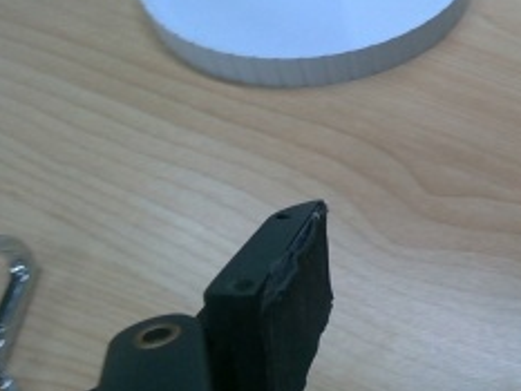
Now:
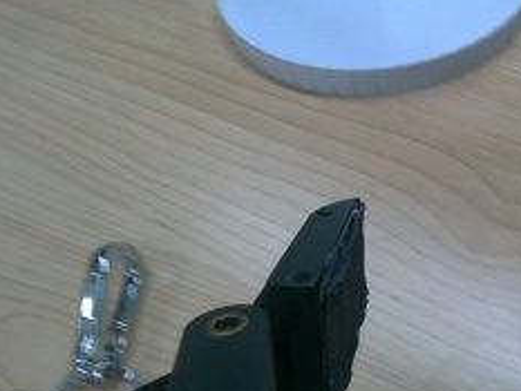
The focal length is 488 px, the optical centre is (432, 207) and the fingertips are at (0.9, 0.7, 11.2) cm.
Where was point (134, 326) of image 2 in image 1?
[17, 328]
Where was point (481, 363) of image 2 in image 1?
[398, 359]
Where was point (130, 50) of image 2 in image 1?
[40, 36]
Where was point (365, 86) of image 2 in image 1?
[292, 76]
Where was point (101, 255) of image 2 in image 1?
out of view
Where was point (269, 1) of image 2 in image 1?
out of view
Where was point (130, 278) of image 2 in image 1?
[16, 275]
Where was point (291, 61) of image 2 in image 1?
[215, 50]
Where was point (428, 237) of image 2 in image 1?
[348, 230]
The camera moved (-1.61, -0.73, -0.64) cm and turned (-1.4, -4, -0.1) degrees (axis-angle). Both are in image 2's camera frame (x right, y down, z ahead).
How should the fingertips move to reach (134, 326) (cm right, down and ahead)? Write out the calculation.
Match in image 1: (17, 328)
Lens distortion: small
Without the rotation = (17, 328) rotated by (1.4, 4, 0.1) degrees = (74, 309)
Disparity in x = 74 − 134 = -60 px
Pixels from centre = 74 − 432 = -358 px
Depth = (focal length × move right − pixels from centre × move ahead) / disparity = (488 × (-1.61) − (-358) × (-0.64)) / (-60) = (-785.68 − 229.12) / (-60) = -1014.8 / (-60) = 16.9 cm
Right of the camera = (x − centre x) × depth / focal length = (134 − 432) × 16.9 / 488 = -10.3 cm
Down from the camera = (y − centre y) × depth / focal length = (326 − 207) × 16.9 / 488 = 4.1 cm
Offset = (right, down, depth) − fingertips = (-10.3, 4.1, 16.9) − (0.9, 0.7, 11.2) = (-11.2, 3.4, 5.7) cm
Between the fingers? no
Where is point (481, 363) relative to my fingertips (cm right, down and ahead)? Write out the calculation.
Match in image 1: (398, 359)
Lens distortion: small
Without the rotation = (398, 359) rotated by (1.4, 4, 0.1) degrees = (432, 346)
Disparity in x = 432 − 481 = -49 px
Pixels from centre = 432 − 432 = 0 px
Depth = (focal length × move right − pixels from centre × move ahead) / disparity = (488 × (-1.61) − 0 × (-0.64)) / (-49) = (-785.68 − 0) / (-49) = -785.68 / (-49) = 16.0 cm
Right of the camera = (x − centre x) × depth / focal length = (481 − 432) × 16.0 / 488 = 1.6 cm
Down from the camera = (y − centre y) × depth / focal length = (363 − 207) × 16.0 / 488 = 5.1 cm
Offset = (right, down, depth) − fingertips = (1.6, 5.1, 16.0) − (0.9, 0.7, 11.2) = (0.7, 4.4, 4.8) cm
Between the fingers? no
